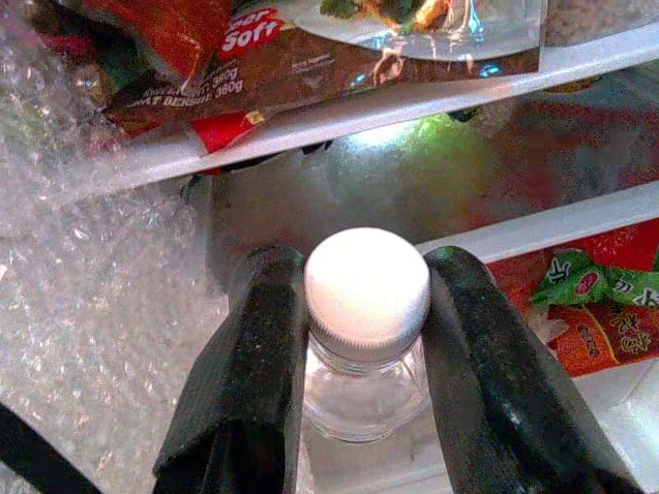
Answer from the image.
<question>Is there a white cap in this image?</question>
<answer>Yes.</answer>
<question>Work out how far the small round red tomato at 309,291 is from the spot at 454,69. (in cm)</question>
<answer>Not in view.</answer>
